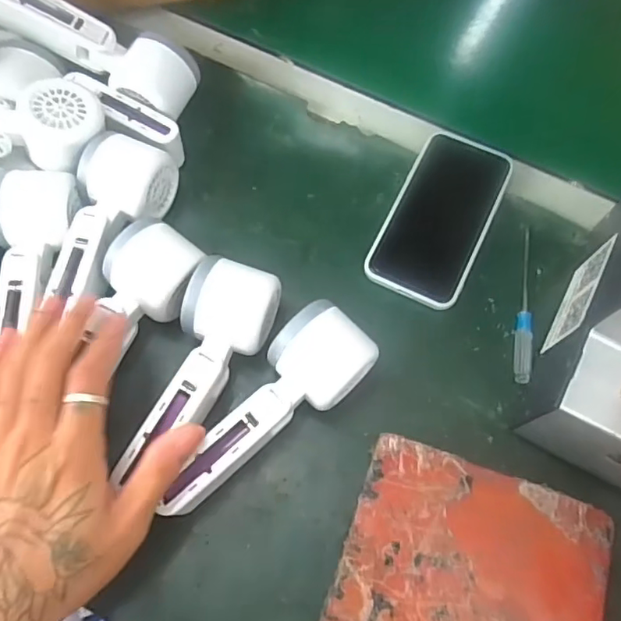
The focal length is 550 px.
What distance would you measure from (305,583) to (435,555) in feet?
0.280

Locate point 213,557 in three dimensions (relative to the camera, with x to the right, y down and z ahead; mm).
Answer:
(-61, 156, 347)

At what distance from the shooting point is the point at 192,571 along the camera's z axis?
342 millimetres

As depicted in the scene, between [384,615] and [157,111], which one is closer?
[384,615]

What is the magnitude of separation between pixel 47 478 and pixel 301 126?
334 millimetres

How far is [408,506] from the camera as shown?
32.2 cm

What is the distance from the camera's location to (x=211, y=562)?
34.6 centimetres

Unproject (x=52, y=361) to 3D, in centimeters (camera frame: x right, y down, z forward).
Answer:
(-14.6, 2.9, 30.9)

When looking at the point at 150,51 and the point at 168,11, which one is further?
the point at 168,11

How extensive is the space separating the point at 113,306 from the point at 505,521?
0.280 m

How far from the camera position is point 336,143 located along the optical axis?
0.466 m

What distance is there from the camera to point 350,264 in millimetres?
424

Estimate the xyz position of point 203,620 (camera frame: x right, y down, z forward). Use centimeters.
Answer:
(-6.5, 18.8, 33.2)

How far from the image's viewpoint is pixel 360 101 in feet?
1.605

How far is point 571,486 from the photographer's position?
0.367 meters

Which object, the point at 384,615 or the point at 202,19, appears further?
the point at 202,19

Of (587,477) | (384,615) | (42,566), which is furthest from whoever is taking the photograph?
(587,477)

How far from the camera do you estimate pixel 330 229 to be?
1.442 feet

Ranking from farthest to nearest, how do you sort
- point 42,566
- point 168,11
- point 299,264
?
point 168,11 > point 299,264 > point 42,566

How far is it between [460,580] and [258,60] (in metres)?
0.452

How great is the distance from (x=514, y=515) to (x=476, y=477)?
1.14 inches

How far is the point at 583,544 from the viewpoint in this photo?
318mm

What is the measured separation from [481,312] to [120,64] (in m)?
0.345
